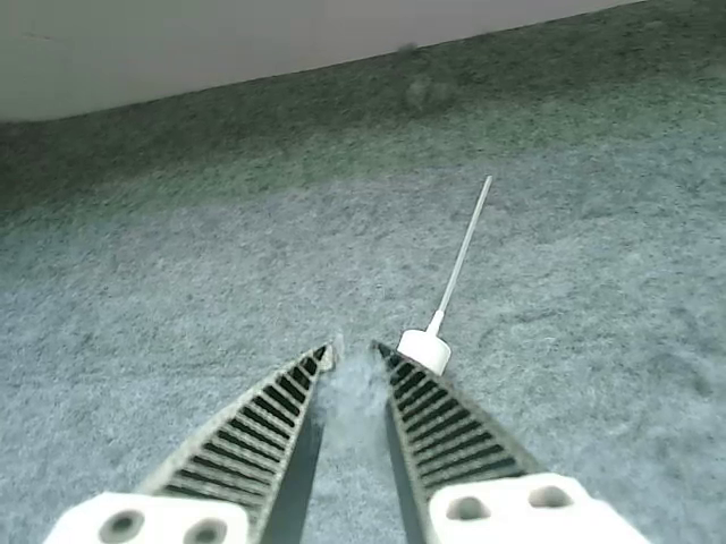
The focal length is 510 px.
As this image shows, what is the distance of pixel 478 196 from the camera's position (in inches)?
11.89

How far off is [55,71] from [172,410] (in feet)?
1.267

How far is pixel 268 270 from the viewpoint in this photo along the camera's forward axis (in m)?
0.305

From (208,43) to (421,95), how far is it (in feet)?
0.680

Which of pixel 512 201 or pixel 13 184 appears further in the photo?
pixel 13 184

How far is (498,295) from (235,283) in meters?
0.152

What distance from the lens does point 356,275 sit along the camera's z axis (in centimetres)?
28.5

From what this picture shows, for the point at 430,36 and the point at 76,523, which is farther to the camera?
the point at 430,36

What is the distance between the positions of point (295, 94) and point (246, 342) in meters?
0.242

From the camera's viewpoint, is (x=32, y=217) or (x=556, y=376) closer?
(x=556, y=376)

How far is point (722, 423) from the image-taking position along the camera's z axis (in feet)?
0.637

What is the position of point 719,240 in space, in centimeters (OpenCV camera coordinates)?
(17.0, -1.5, 24.5)

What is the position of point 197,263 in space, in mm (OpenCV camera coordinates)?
(-104, -5, 324)

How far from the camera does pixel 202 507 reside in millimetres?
74

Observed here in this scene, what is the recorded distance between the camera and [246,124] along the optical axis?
0.419 m

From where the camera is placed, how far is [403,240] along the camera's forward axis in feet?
0.964

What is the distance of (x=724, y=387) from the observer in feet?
0.664

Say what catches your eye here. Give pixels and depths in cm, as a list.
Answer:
- cap (428, 350): 22.1 cm
